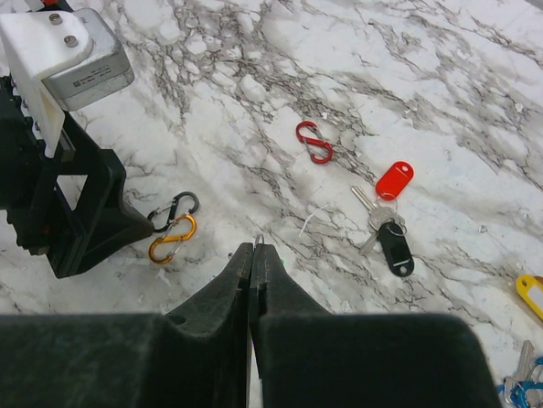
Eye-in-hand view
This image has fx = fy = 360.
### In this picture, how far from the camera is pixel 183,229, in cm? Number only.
32.6

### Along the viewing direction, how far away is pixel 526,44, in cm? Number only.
40.9

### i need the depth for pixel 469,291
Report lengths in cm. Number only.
30.0

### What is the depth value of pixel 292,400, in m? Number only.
0.029

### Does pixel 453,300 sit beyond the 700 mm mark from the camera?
No

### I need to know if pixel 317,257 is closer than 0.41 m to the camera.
Yes

